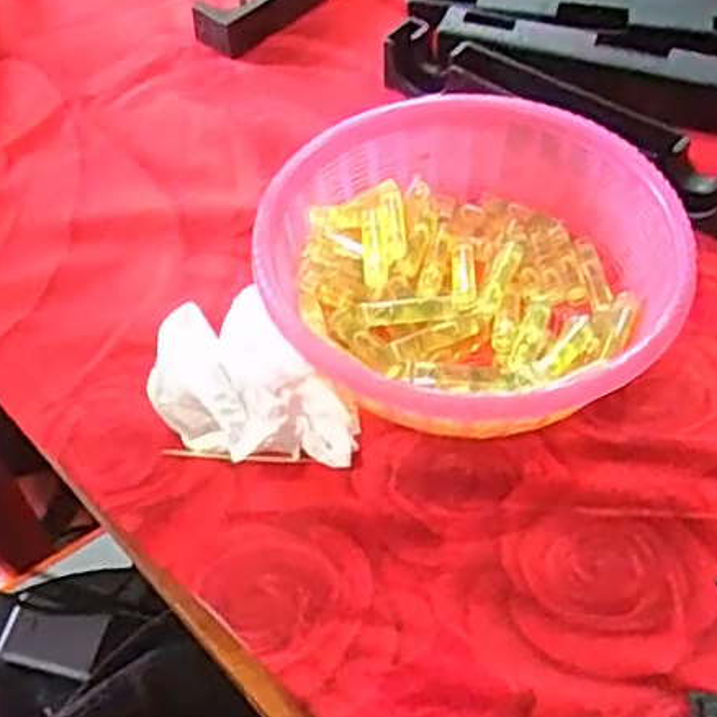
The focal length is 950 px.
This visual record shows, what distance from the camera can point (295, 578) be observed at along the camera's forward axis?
0.340 meters

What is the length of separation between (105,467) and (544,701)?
7.21 inches

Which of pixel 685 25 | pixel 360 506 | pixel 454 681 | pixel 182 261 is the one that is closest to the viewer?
pixel 454 681

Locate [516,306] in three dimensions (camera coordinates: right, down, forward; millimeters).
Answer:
(67, -22, 401)

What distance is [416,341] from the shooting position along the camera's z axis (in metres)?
0.385

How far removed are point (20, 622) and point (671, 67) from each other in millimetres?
548

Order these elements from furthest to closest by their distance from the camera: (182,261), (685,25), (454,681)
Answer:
(685,25) > (182,261) > (454,681)

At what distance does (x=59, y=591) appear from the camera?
0.723 metres

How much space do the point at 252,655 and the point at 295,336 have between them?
11.6 centimetres

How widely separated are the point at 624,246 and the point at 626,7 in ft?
0.555

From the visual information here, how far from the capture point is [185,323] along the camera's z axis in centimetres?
35.1

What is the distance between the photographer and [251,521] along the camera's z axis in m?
0.354

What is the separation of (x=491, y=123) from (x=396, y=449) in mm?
159

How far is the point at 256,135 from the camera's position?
1.615 feet

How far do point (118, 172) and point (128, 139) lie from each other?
0.023 metres

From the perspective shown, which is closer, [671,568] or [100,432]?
[671,568]

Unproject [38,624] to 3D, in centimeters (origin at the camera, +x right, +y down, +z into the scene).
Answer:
(-22.7, 18.9, 66.4)

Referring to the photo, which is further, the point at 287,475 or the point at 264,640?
the point at 287,475

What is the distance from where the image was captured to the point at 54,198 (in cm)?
45.6

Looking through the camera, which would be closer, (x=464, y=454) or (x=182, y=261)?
(x=464, y=454)

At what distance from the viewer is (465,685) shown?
0.316 metres

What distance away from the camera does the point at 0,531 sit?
827mm

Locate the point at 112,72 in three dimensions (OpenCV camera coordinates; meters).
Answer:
(-0.136, -0.157, 0.524)
